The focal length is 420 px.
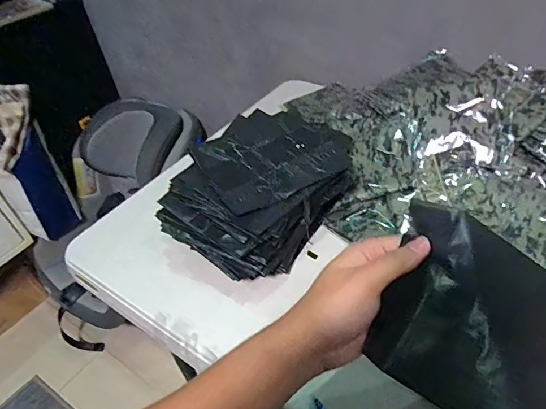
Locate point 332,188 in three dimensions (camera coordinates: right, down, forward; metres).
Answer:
(0.081, -0.020, 0.556)

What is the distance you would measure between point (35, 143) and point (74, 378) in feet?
2.357

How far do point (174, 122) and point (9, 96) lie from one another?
410 mm

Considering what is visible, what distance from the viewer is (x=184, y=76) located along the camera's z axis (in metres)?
1.162

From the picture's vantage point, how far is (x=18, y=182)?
3.834 ft

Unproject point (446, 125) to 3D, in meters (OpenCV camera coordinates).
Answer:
(0.243, -0.110, 0.578)

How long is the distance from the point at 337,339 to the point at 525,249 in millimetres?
303

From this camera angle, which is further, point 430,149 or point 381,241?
point 430,149

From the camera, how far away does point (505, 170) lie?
1.829 feet

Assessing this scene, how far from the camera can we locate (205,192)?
506 millimetres

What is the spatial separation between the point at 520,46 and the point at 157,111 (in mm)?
880

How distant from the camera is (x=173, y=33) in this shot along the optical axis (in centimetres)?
115.2

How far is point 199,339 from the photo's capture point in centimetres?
47.1

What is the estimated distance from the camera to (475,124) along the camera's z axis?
1.850 feet

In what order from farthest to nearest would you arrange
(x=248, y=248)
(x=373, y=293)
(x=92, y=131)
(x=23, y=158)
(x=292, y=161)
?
(x=92, y=131) > (x=23, y=158) > (x=292, y=161) > (x=248, y=248) > (x=373, y=293)

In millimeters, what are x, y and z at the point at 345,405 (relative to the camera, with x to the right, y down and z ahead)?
(72, 199, 400)

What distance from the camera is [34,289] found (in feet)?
4.654

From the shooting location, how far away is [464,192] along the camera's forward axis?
1.769 ft

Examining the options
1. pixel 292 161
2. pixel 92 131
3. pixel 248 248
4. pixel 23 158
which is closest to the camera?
pixel 248 248

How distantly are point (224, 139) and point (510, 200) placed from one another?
14.89 inches

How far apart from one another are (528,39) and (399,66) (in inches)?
8.78

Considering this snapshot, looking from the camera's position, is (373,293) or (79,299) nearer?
(373,293)

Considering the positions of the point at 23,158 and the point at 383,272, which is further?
the point at 23,158
